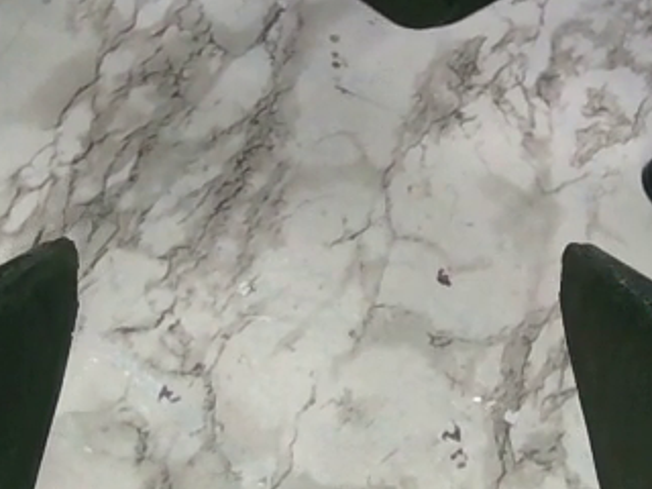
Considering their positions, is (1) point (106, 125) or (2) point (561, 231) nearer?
(1) point (106, 125)

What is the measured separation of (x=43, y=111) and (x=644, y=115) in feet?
1.204

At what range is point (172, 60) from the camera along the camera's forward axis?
16.88 inches

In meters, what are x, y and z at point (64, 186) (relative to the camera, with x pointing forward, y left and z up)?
(0.387, 0.125, 0.028)

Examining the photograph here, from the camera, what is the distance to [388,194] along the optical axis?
433 mm

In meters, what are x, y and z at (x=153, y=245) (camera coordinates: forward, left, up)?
(0.388, 0.082, 0.000)

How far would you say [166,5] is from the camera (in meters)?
0.441

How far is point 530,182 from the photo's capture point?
0.462 m

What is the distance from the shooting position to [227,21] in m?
0.448

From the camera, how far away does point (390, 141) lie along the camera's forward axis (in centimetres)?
44.7

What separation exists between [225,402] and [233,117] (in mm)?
149

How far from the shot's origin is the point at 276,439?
1.213 ft

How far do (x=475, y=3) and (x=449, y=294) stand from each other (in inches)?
6.35

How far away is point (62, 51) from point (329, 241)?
17.0 cm

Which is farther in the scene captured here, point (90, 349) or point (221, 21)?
point (221, 21)

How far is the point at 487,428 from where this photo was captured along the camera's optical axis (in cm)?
39.8

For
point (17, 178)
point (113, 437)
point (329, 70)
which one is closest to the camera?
point (113, 437)

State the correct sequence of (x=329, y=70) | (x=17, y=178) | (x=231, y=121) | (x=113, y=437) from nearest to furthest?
(x=113, y=437), (x=17, y=178), (x=231, y=121), (x=329, y=70)

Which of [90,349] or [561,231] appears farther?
[561,231]

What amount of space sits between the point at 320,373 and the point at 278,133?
130 millimetres

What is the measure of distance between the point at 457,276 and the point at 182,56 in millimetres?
190

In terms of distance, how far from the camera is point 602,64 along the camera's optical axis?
516 millimetres

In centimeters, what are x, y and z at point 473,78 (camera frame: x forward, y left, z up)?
(48.1, -9.1, 10.2)
